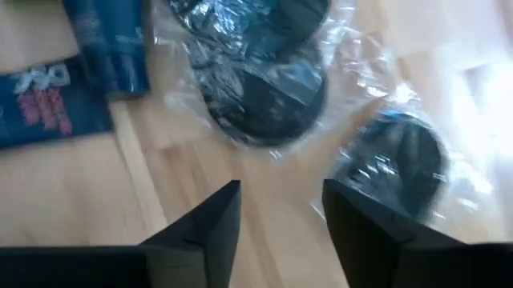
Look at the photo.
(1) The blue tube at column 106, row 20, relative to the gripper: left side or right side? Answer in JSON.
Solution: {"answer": "left"}
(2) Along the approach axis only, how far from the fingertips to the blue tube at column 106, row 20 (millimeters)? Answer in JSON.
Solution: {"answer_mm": 44}
